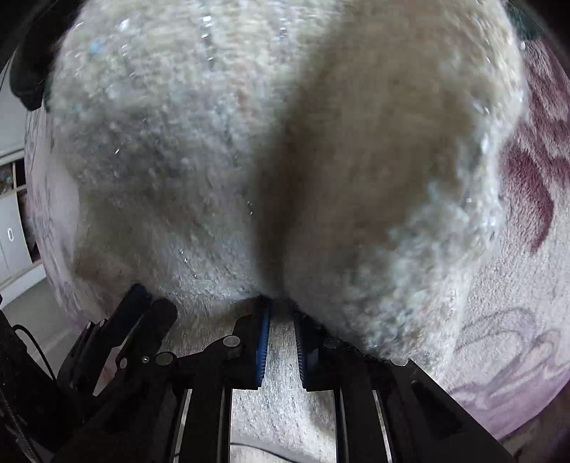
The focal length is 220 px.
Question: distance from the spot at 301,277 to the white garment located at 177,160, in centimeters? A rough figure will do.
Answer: The distance is about 7 centimeters.

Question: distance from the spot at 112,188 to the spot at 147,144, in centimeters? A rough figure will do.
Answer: The distance is about 3 centimeters.

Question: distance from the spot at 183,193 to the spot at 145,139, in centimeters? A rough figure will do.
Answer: The distance is about 3 centimeters.

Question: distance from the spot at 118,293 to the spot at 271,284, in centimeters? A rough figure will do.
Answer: The distance is about 8 centimeters.

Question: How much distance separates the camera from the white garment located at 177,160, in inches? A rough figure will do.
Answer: Looks like 3 inches.

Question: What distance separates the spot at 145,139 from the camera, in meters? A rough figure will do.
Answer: Approximately 0.07 meters.

